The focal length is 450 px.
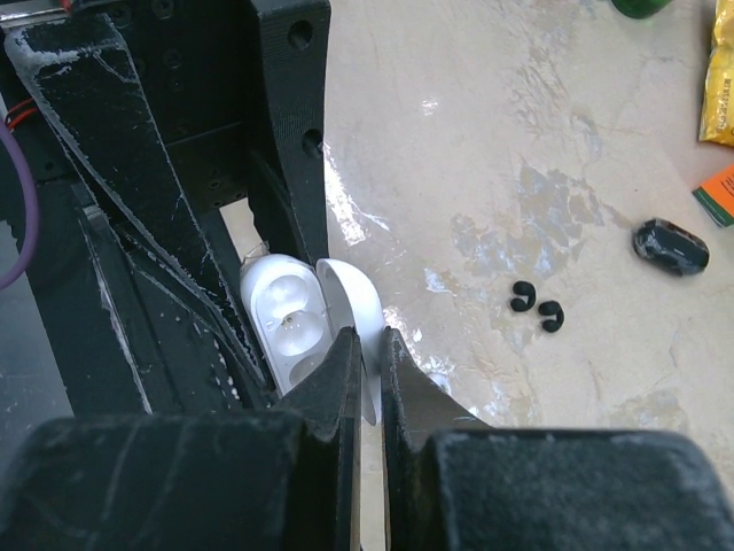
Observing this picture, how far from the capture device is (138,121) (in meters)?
0.11

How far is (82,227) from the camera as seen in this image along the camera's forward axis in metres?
0.35

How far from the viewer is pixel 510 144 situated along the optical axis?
41.5 centimetres

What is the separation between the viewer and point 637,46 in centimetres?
45.3

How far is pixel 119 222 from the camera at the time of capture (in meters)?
0.16

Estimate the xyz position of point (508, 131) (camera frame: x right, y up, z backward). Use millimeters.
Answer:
(123, 140, -417)

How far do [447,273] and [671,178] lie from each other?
0.25m

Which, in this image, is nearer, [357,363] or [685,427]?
[357,363]

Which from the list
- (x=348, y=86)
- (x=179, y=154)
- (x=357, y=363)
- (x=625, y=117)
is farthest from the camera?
(x=625, y=117)

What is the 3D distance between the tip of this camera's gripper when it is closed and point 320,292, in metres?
0.02

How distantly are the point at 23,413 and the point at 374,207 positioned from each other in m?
0.30

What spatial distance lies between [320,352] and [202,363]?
225mm

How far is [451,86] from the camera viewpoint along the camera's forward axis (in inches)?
16.49

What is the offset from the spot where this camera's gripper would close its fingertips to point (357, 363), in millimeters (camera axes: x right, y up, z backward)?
(-3, -2, 39)

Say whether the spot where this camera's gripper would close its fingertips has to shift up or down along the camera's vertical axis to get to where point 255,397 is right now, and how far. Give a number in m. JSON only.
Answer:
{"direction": "down", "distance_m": 0.071}

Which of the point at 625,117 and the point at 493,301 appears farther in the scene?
the point at 625,117

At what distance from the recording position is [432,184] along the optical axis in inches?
15.69

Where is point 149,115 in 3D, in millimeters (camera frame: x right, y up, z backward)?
(-56, 41, -110)

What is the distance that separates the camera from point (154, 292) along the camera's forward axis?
1.142 ft

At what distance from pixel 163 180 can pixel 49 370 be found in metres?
0.29

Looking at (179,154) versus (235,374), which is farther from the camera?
(235,374)

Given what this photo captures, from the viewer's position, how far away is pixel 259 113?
0.442 feet

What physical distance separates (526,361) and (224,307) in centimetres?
30.0

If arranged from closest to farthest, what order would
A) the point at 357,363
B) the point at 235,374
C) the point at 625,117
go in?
1. the point at 357,363
2. the point at 235,374
3. the point at 625,117

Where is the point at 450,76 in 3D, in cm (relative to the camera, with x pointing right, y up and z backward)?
(6.9, 19.3, -42.1)

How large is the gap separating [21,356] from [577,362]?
436 millimetres

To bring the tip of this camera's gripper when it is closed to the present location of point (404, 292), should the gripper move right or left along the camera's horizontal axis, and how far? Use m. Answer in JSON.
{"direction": "right", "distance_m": 0.025}
